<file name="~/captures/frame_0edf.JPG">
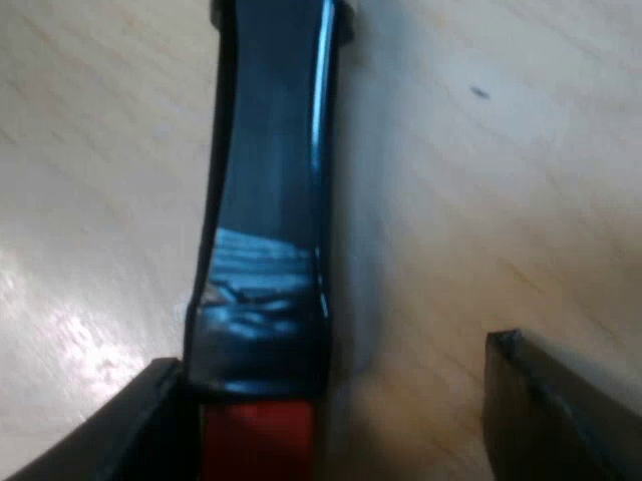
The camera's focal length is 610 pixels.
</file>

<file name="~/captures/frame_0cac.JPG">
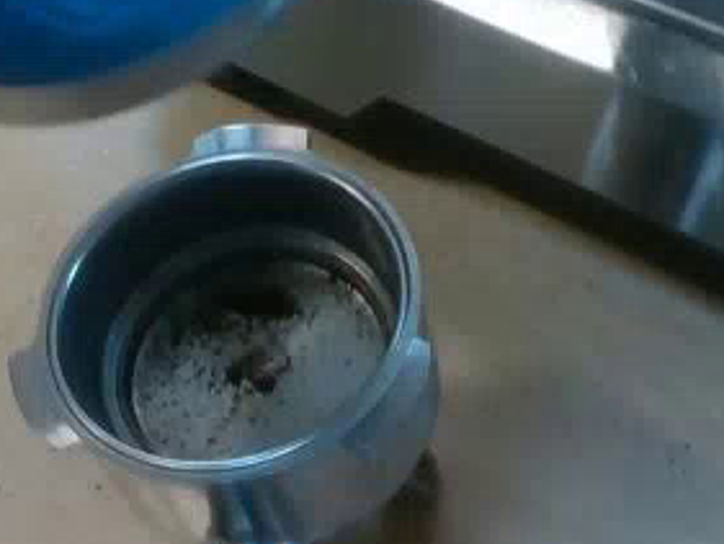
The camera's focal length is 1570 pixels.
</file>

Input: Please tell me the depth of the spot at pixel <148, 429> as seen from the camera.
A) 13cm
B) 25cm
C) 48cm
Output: B
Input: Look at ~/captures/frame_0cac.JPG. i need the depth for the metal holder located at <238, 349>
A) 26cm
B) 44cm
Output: A
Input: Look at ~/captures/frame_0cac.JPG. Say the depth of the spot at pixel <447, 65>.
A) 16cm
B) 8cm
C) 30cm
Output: C
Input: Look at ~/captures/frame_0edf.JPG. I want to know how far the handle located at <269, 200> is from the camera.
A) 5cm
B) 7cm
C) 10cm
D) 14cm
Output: C
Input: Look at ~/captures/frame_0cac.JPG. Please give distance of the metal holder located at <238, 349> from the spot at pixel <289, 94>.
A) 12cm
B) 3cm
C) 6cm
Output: A
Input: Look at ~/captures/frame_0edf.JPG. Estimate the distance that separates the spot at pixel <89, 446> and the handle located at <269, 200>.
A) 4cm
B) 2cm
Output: A
